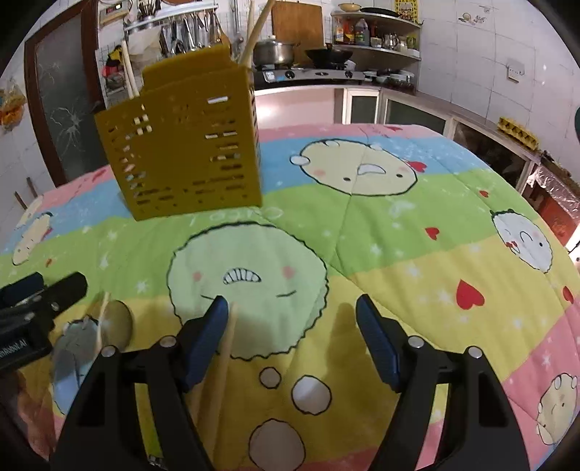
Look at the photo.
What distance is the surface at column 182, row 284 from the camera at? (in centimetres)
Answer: 14.4
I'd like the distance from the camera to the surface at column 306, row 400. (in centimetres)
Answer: 9.2
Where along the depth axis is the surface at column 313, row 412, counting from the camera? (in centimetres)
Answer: 8.7
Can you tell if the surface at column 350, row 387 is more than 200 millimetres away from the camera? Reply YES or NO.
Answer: NO
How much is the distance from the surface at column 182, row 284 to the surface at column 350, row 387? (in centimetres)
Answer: 12.8
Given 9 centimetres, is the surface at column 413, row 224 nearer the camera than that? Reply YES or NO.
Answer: NO
